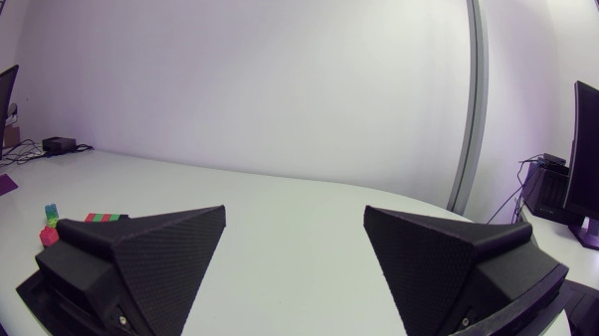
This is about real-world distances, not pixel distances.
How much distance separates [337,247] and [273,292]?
0.171 meters

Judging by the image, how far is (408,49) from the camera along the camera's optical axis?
0.683m

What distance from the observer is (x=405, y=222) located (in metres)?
0.075

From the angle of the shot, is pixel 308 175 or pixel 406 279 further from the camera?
pixel 308 175

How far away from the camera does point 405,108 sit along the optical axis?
29.34 inches

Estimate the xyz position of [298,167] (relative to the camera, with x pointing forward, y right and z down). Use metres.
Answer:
(0.804, -0.005, -0.002)

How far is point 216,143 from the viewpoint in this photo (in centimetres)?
77.8

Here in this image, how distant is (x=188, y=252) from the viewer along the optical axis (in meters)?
0.073

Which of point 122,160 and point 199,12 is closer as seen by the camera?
point 199,12

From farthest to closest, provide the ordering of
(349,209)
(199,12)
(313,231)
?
(199,12), (349,209), (313,231)

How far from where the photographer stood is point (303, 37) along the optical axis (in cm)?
67.6

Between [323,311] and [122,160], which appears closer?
[323,311]

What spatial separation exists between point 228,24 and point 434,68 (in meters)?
0.786

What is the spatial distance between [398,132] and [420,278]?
79.5cm

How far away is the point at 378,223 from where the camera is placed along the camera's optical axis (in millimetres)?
95

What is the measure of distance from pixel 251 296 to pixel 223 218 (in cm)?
22.0

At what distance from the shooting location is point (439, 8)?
0.623 meters

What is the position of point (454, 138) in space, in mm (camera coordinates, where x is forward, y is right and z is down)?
(775, 641, -111)

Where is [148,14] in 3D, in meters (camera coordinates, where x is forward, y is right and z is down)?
(0.615, -0.627, -0.622)

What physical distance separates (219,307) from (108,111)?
0.997m

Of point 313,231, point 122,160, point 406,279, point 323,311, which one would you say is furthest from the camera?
point 122,160

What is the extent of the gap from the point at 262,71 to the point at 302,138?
27.3cm

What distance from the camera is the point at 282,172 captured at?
2.654ft
